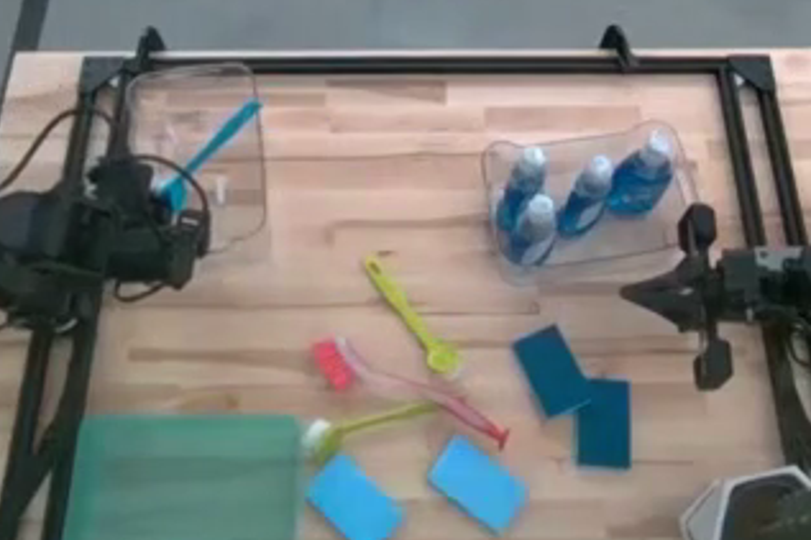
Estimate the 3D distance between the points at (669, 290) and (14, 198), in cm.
66.2
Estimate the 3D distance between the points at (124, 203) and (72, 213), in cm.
10.0
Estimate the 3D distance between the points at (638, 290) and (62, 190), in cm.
64.6
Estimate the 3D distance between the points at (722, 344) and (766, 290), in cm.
7.7
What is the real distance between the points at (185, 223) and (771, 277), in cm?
62.5
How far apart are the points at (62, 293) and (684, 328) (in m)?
0.687
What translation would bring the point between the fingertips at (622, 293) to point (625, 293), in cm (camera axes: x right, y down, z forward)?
0.1, -0.1, -0.6
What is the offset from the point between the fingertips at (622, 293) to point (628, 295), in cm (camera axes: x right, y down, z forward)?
0.3, 0.2, -0.7
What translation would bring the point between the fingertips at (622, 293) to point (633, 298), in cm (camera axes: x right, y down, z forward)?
0.9, 0.4, -0.7
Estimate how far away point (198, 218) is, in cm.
90.6
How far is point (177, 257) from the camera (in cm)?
82.5
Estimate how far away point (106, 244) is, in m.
0.803
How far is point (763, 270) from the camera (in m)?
0.833
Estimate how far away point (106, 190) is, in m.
0.883
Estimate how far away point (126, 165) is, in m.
0.879
